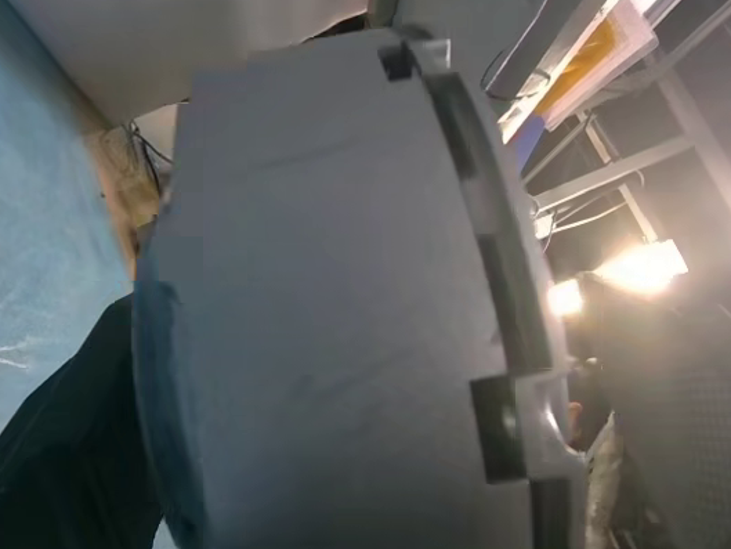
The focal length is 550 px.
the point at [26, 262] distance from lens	30.9 centimeters
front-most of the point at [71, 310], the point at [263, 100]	the point at [263, 100]
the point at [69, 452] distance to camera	5.9 centimeters
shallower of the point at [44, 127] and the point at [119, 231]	the point at [44, 127]
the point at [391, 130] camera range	6.2 centimeters
